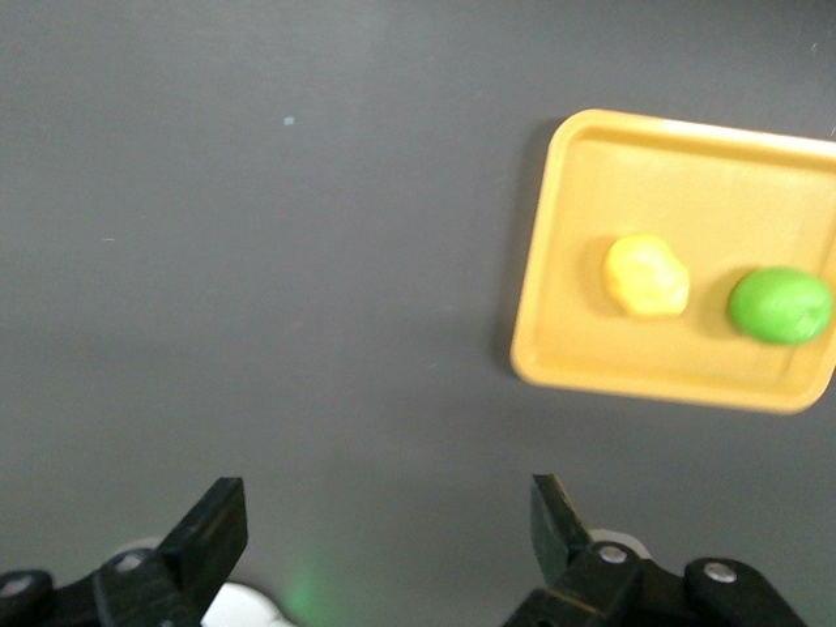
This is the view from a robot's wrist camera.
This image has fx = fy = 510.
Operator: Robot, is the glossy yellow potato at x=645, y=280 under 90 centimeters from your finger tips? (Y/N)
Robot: Y
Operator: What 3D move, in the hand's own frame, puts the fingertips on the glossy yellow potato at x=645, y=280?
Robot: right: 21.3 centimeters, up: 7.1 centimeters, forward: 30.2 centimeters
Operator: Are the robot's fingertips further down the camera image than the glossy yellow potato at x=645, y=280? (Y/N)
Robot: Y
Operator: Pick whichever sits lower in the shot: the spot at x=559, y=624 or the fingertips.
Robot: the spot at x=559, y=624
